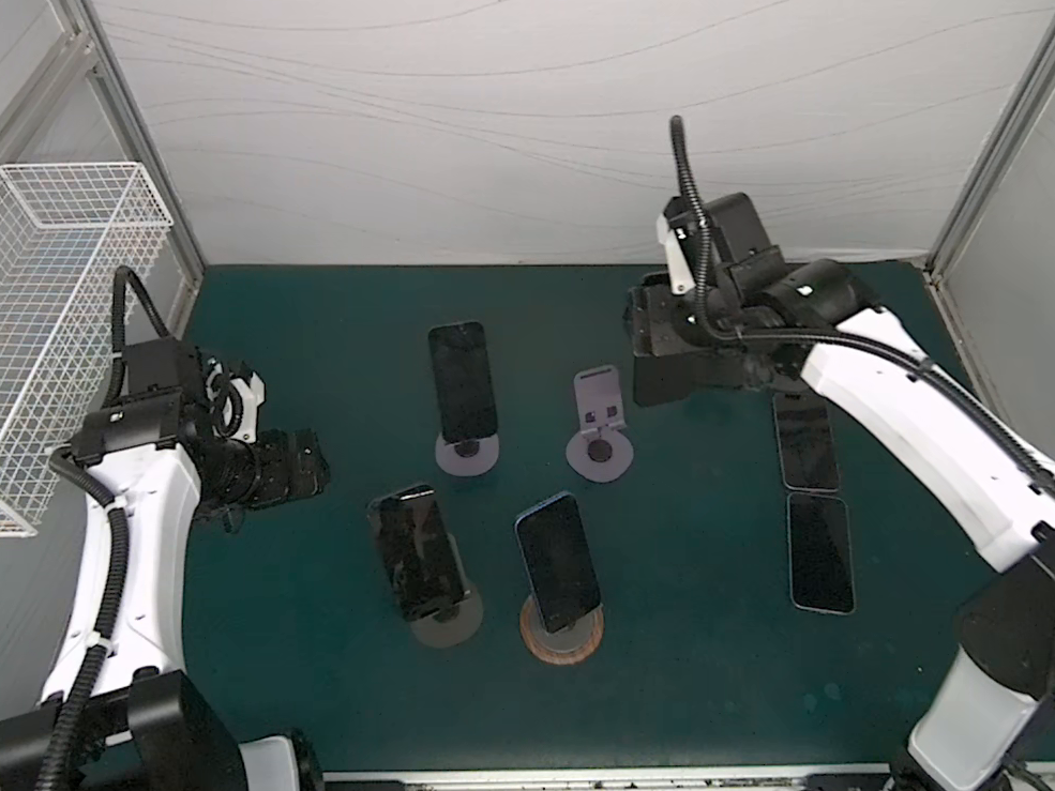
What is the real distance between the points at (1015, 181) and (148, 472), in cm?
115.3
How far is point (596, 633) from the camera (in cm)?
86.6
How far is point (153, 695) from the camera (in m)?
0.405
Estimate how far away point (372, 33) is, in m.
0.969
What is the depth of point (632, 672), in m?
0.860
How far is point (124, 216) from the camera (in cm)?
73.8
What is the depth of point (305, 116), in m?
1.065
